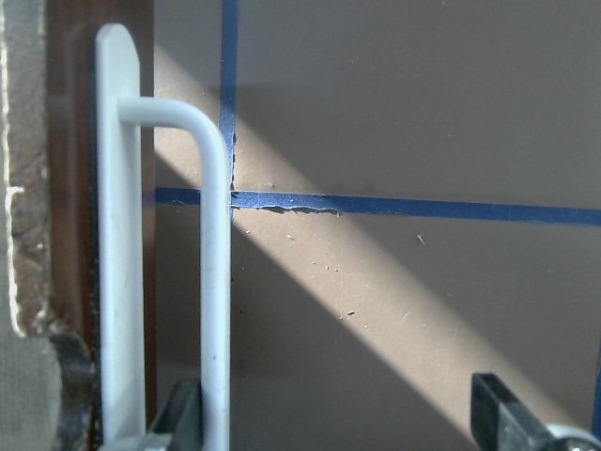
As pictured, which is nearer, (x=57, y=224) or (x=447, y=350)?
(x=57, y=224)

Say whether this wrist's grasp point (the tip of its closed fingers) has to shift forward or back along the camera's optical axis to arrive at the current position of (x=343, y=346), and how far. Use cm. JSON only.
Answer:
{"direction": "forward", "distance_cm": 11.4}

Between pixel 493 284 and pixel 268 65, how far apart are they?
0.192 meters

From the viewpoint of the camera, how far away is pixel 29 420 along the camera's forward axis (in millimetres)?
130

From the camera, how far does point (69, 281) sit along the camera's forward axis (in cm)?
11.4

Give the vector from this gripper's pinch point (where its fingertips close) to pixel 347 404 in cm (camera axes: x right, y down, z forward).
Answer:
(1.6, 5.5, 11.6)

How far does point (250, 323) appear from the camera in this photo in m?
0.277

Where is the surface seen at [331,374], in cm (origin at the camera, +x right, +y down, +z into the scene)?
(1.6, 9.6, 27.5)

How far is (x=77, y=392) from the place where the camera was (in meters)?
0.122

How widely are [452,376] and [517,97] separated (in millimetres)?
174

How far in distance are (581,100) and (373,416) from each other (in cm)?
22.9

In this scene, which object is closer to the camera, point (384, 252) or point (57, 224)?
point (57, 224)

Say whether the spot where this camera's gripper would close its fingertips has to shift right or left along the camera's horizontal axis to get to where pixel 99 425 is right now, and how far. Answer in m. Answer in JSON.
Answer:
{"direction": "left", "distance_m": 0.069}

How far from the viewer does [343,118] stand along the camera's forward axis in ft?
0.868

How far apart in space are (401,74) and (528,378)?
0.201 meters

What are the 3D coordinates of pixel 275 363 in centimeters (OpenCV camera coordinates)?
(-2.0, 9.0, 27.7)

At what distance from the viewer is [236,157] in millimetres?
271

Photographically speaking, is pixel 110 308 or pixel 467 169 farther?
pixel 467 169

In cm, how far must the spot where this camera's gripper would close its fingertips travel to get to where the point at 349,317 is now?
11.4

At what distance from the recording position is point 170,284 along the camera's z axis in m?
0.279

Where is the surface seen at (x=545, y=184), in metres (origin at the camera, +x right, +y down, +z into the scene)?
(0.142, -0.023, 0.258)

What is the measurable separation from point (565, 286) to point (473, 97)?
12.6cm

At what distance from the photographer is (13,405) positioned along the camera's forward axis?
0.425 ft

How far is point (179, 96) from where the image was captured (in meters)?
0.272

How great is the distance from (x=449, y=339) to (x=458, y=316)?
1.6 centimetres
